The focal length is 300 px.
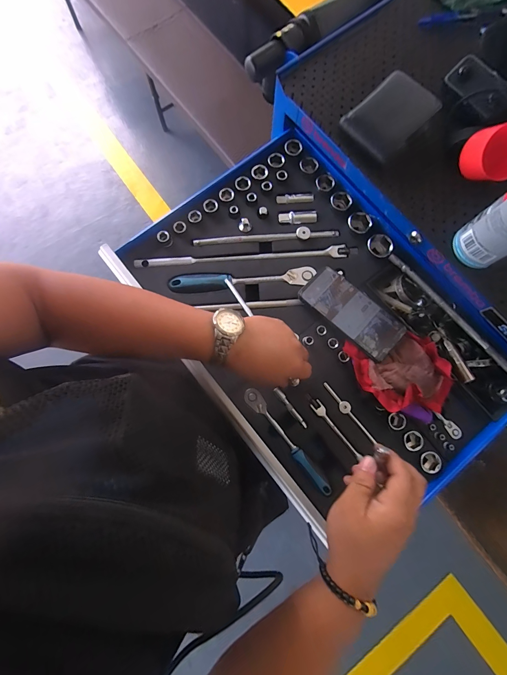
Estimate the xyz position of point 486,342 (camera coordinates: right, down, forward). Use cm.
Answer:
(35.2, 0.8, 44.9)

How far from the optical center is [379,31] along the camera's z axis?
1.552 feet

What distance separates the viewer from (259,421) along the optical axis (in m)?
0.450

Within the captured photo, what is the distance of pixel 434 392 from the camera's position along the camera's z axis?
448 mm

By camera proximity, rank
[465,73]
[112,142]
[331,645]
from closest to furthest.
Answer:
[331,645] < [465,73] < [112,142]

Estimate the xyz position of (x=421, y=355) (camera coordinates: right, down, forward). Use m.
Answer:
(0.258, 0.027, 0.455)

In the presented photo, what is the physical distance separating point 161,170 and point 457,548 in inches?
84.45

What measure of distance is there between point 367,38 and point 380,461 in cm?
62.9

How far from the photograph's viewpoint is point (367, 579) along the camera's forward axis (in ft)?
0.952

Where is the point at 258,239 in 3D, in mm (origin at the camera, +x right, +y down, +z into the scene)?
(9, -166, 503)

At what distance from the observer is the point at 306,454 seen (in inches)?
17.39

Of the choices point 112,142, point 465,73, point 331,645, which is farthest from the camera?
point 112,142

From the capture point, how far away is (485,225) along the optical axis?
14.17 inches

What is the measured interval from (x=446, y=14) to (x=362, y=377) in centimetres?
58.7

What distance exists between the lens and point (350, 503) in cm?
30.6

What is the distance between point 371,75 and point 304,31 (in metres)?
0.167

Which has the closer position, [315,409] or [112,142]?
[315,409]

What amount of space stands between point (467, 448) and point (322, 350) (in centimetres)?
25.2

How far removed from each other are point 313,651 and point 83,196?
73.05 inches

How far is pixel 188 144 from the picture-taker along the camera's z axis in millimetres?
1449

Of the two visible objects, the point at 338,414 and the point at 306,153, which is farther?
the point at 306,153

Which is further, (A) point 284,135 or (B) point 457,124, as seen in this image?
(A) point 284,135

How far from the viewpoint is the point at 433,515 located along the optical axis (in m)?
1.246
